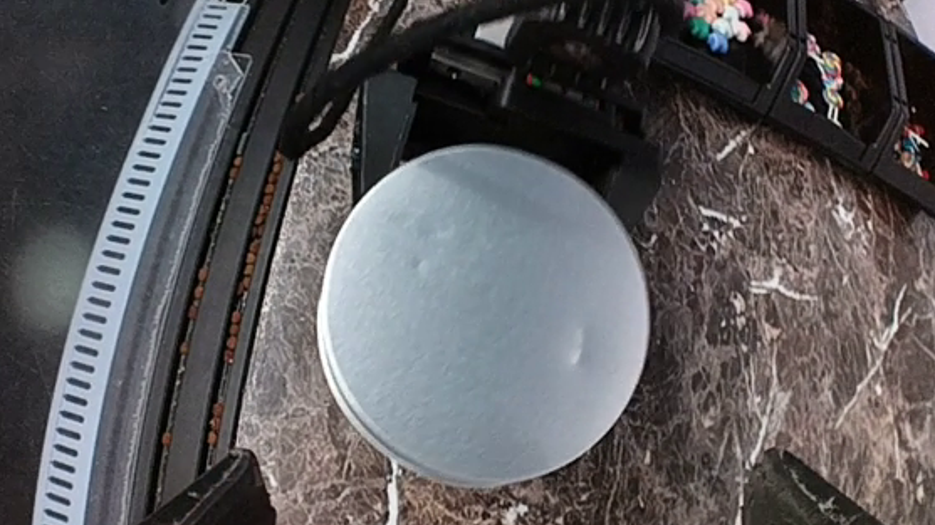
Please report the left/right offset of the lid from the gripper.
Left by 0.007 m.
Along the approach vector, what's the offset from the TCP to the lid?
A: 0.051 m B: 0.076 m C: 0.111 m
A
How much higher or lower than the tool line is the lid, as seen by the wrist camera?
Up by 0.001 m.
